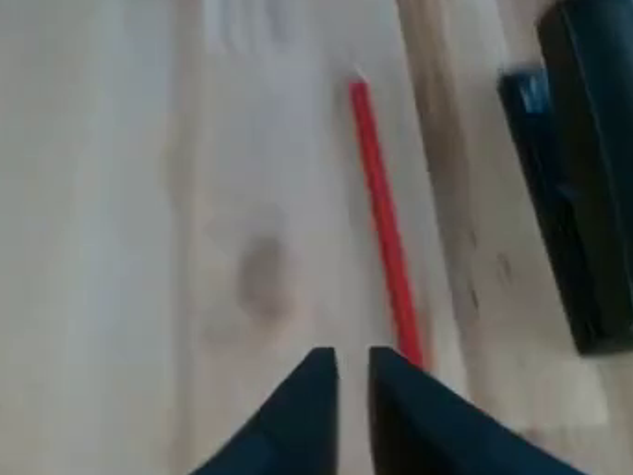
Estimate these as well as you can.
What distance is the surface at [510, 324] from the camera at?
0.201 m
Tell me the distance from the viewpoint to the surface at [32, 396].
0.186 m
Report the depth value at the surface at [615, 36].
0.194 m
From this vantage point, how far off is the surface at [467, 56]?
0.257 m
